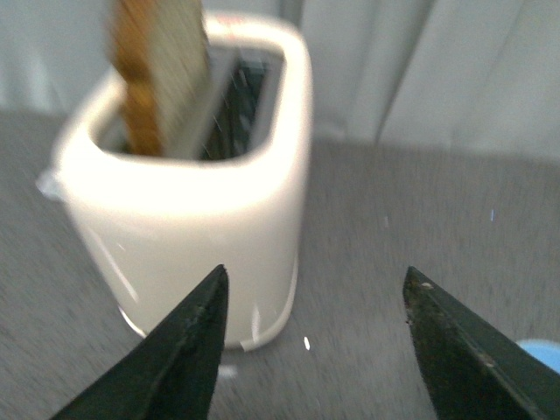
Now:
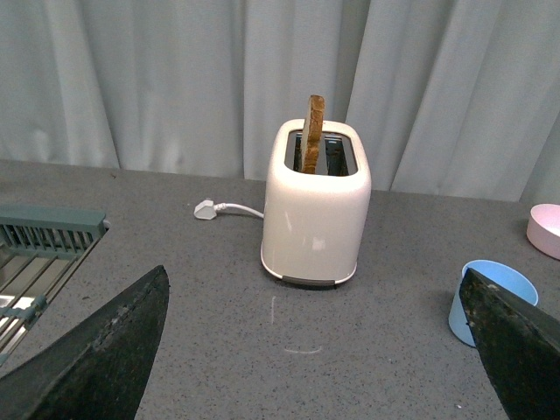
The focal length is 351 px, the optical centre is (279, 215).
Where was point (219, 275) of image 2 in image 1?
[47, 317]
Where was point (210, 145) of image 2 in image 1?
[90, 66]
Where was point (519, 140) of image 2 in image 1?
out of view
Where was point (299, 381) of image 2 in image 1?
out of view
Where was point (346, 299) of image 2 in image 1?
[264, 372]
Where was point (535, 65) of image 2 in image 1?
out of view
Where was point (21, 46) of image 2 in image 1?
out of view
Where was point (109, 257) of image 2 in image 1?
out of view
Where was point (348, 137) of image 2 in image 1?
[282, 57]
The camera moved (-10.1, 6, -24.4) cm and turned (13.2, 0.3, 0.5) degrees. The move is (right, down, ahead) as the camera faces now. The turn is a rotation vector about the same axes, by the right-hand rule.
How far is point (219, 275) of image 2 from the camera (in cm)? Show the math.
Same point in image 1: (47, 317)
Lens distortion: small
With the camera's turn undone = (47, 317) rotated by (-13.2, -0.3, -0.5) degrees = (22, 416)
Disparity in x = 22 - 219 = -197 px
Pixels from centre = 22 - 279 = -257 px
Depth = (focal length * move right - pixels from centre * move ahead) / disparity = (351 * (-10.1) - (-257) * (-24.4)) / (-197) = (-3545.1 - 6270.8) / (-197) = -9815.9 / (-197) = 49.8 cm
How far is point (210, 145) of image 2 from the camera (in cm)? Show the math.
Same point in image 1: (90, 66)
Lens distortion: small
With the camera's turn undone = (90, 66) rotated by (-13.2, -0.3, -0.5) degrees = (99, 156)
Disparity in x = 99 - 210 = -111 px
Pixels from centre = 99 - 279 = -180 px
Depth = (focal length * move right - pixels from centre * move ahead) / disparity = (351 * (-10.1) - (-180) * (-24.4)) / (-111) = (-3545.1 - 4392) / (-111) = -7937.1 / (-111) = 71.5 cm
